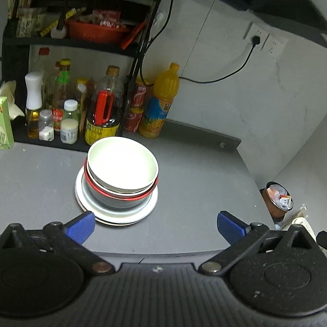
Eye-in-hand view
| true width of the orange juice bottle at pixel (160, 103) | 7.1 cm |
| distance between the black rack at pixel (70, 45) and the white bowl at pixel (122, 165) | 30.5 cm |
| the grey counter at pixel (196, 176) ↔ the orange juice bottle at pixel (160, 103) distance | 26.7 cm |
